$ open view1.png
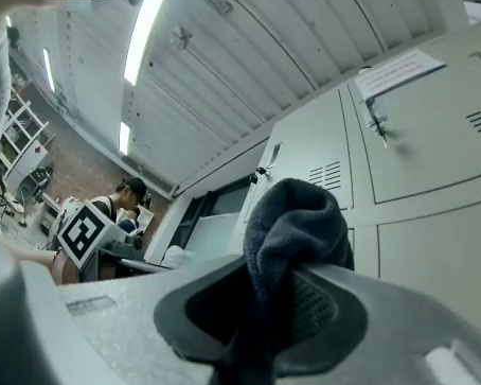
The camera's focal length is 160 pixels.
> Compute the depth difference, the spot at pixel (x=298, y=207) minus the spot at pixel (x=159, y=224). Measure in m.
About -4.49 metres.
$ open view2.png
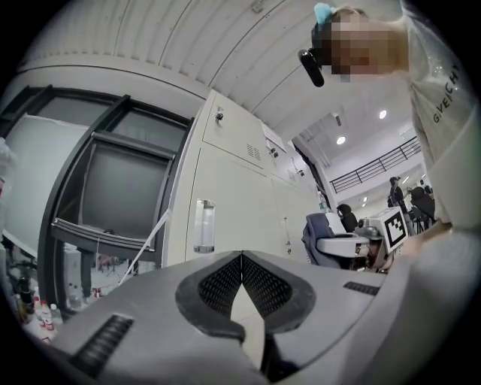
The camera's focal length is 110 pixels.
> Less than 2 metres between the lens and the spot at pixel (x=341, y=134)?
No.
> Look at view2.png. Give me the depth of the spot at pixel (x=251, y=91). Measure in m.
About 1.26 metres.
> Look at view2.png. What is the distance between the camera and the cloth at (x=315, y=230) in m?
About 0.19 metres.
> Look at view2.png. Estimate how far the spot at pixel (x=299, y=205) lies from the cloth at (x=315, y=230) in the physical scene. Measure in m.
About 0.38 metres.
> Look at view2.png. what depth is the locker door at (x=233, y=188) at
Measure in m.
About 0.31 metres.
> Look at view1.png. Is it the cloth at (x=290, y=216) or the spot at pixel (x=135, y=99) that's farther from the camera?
The spot at pixel (x=135, y=99).
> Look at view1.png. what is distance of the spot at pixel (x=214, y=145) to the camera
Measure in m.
About 2.63 metres.
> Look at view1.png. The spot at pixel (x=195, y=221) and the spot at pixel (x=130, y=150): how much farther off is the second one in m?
About 0.92 metres.
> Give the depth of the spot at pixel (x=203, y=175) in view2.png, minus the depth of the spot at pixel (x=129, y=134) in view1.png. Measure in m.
-2.33 metres.
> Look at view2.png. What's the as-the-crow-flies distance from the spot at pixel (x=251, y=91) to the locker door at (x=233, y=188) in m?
About 1.70 metres.
